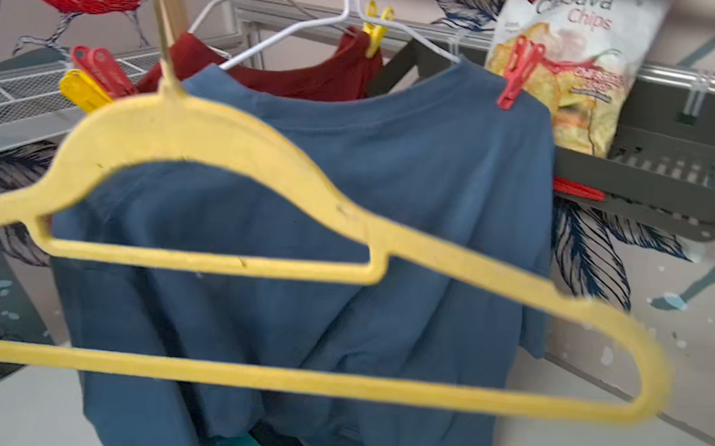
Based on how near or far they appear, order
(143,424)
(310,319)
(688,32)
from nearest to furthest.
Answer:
(143,424)
(310,319)
(688,32)

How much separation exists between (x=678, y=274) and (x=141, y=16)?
872mm

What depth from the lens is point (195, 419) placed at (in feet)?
1.262

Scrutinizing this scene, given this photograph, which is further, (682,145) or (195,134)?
(682,145)

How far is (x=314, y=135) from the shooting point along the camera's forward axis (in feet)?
1.080

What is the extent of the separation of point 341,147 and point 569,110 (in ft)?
0.766

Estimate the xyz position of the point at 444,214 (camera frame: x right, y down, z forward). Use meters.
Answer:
(0.082, -0.007, 0.405)

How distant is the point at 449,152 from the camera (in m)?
0.378

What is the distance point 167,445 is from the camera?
0.360 meters

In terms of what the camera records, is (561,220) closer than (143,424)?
No

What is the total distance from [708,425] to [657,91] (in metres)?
0.458

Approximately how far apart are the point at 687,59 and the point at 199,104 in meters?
0.519

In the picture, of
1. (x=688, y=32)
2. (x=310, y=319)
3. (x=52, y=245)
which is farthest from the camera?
(x=688, y=32)

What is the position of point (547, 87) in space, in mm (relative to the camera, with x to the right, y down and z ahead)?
(191, -126, 432)

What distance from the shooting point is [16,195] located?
0.201m

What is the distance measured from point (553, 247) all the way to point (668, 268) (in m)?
0.153

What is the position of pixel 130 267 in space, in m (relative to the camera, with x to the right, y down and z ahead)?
(-0.147, 0.028, 0.310)

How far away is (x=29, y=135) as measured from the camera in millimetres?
613

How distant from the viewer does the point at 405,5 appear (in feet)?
2.160

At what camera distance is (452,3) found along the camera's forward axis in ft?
2.009

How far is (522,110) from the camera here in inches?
15.17

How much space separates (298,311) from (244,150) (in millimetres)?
254

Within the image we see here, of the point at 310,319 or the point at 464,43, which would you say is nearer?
the point at 310,319
